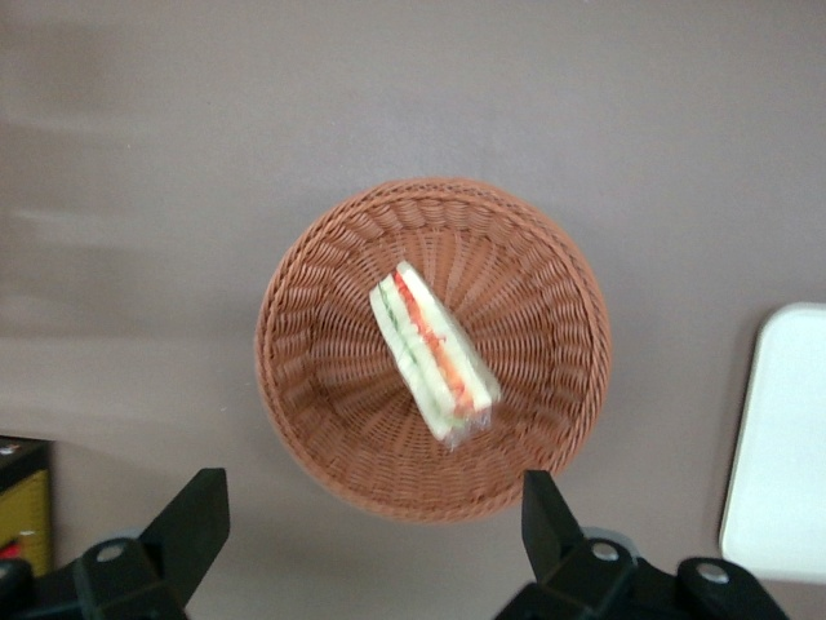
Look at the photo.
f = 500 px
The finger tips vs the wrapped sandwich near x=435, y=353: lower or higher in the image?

Lower.

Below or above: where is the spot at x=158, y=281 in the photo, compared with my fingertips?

Above.

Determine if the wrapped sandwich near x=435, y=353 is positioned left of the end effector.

No.

